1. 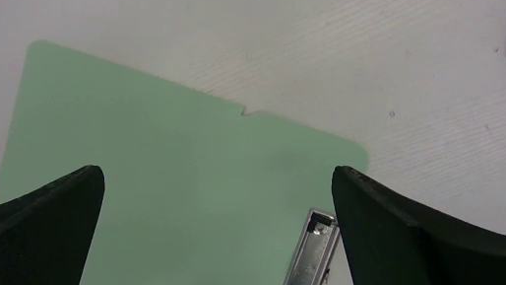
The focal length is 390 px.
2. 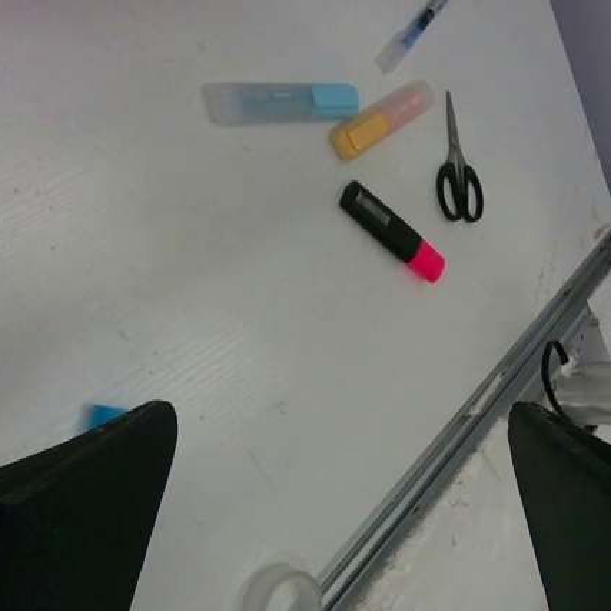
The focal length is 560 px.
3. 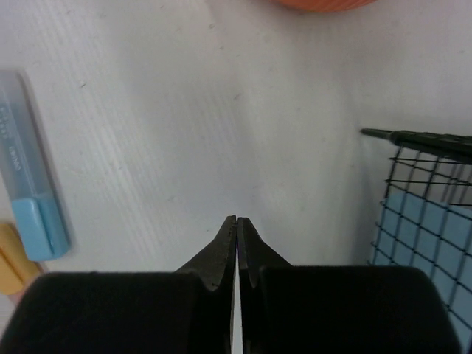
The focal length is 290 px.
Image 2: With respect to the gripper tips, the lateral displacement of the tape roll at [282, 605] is 4.5 cm left.
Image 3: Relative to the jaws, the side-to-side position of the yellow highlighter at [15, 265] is 14.1 cm left.
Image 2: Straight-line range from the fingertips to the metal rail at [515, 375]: 42.8 cm.
